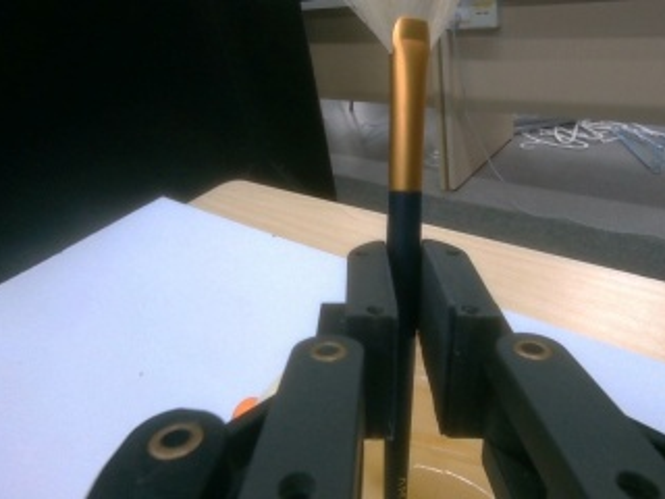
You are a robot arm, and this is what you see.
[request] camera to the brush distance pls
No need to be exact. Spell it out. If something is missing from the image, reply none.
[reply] Eight centimetres
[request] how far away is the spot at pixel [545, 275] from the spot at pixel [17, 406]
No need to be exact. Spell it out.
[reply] Thirty-eight centimetres
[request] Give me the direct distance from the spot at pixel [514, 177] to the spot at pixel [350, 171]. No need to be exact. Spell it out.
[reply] Seventy-two centimetres
